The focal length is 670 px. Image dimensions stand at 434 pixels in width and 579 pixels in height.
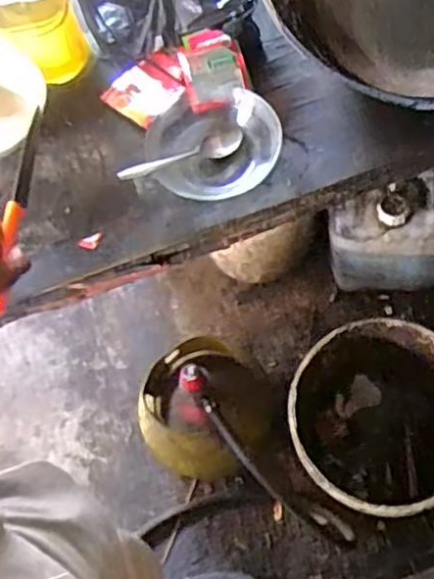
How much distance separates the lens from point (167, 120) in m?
0.83

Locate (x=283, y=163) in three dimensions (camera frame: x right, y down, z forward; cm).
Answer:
(8.3, -15.7, 81.3)

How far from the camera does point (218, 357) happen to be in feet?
4.16

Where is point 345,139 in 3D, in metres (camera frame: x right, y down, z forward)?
(0.161, -0.188, 0.812)

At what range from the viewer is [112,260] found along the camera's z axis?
0.80 meters

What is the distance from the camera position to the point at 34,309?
81.8cm

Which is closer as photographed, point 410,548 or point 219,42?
point 219,42

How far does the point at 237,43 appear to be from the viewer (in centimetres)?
82.4

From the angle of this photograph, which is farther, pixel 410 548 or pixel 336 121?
pixel 410 548

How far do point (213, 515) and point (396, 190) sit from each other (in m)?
0.74

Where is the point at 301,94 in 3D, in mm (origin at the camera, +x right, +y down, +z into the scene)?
(110, -255, 848)

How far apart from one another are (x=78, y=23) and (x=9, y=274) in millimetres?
357

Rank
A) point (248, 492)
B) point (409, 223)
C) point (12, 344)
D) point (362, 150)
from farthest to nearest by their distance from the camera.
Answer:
point (12, 344) > point (248, 492) > point (409, 223) > point (362, 150)

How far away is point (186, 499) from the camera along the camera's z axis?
1386 mm

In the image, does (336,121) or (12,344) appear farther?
(12,344)

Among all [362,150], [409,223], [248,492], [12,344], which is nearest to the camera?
[362,150]

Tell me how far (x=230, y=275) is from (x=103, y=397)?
1.211 feet

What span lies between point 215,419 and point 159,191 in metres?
0.51

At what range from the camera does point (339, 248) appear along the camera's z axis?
1.31 m

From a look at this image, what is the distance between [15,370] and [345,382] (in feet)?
2.30

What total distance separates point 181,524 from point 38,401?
394mm

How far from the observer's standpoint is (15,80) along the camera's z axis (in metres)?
0.86

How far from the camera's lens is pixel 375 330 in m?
1.14
